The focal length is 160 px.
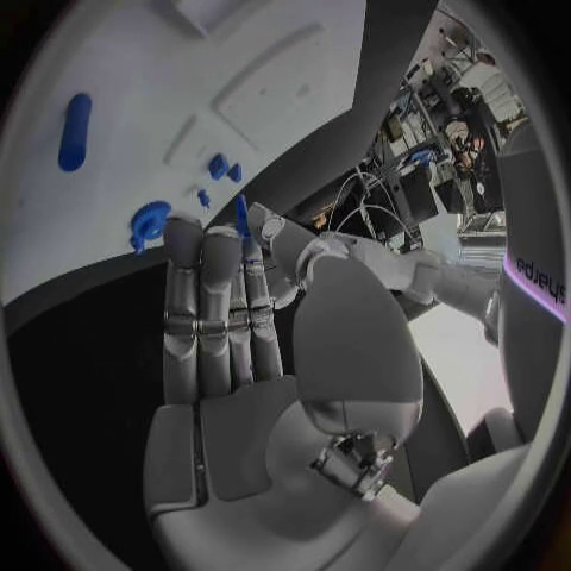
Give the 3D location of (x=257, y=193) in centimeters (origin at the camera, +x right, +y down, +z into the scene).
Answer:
(-5.6, -17.5, 36.0)

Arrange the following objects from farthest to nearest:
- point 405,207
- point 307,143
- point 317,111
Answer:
1. point 405,207
2. point 307,143
3. point 317,111

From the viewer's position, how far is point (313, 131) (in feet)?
0.736

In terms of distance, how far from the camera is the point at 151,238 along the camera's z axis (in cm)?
17.8

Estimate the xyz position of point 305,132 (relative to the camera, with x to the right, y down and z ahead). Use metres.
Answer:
(0.040, -0.199, 0.217)

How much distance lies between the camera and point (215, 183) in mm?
217

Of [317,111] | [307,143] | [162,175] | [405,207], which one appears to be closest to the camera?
[162,175]

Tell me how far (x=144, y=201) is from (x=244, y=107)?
0.470 feet

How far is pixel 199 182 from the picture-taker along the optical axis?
188 mm

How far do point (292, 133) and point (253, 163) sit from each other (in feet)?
0.232

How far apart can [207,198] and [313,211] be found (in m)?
1.469

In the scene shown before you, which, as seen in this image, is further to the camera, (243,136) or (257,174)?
(257,174)

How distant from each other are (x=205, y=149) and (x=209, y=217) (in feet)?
0.582

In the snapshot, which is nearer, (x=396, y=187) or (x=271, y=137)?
(x=271, y=137)

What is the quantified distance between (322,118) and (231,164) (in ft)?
0.510

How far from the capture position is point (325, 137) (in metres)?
0.260

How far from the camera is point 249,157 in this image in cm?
20.7

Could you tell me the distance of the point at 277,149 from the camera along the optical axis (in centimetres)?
22.7

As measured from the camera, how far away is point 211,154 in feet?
0.504

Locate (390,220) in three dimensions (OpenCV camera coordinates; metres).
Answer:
(0.835, -0.389, 1.018)

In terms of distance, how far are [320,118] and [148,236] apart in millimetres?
287

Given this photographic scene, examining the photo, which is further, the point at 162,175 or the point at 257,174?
the point at 257,174

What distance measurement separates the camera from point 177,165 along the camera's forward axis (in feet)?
0.452
